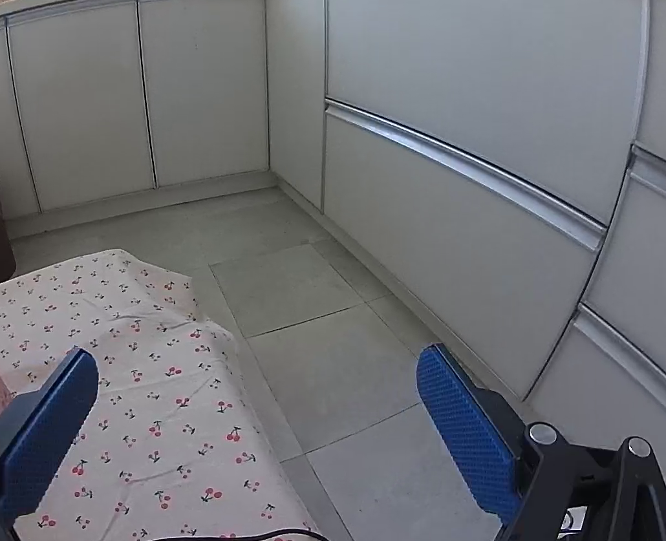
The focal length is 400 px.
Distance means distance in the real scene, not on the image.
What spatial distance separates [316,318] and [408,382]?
25.5 cm

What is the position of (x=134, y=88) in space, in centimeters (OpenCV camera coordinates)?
(-57.1, -53.8, 98.0)

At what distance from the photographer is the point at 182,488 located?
285 millimetres

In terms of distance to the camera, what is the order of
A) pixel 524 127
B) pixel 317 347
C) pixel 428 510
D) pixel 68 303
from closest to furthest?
pixel 68 303 < pixel 524 127 < pixel 428 510 < pixel 317 347

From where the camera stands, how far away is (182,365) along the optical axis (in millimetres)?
403

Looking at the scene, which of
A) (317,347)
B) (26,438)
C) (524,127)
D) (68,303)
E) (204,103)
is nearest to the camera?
(26,438)

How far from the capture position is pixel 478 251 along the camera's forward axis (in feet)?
2.077

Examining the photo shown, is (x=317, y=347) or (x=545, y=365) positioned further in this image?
(x=317, y=347)

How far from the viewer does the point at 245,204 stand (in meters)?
1.317

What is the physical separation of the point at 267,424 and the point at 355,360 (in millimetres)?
224

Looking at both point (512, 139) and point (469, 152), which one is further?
point (469, 152)

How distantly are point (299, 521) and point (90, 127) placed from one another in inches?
45.74

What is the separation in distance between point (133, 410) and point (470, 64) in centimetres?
63.6

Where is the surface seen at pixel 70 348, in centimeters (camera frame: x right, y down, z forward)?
(-29.6, 9.7, 38.0)

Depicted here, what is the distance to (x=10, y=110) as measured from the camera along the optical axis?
2.621 feet

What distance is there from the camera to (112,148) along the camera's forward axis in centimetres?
104.2

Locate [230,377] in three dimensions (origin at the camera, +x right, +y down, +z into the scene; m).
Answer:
(-0.108, 0.117, 0.414)

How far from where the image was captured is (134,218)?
1.197 m

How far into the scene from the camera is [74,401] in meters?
0.082

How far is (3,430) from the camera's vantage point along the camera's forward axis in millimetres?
58

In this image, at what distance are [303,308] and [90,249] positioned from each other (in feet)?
2.195

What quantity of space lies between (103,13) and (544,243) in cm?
118.7

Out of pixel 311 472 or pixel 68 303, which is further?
pixel 311 472
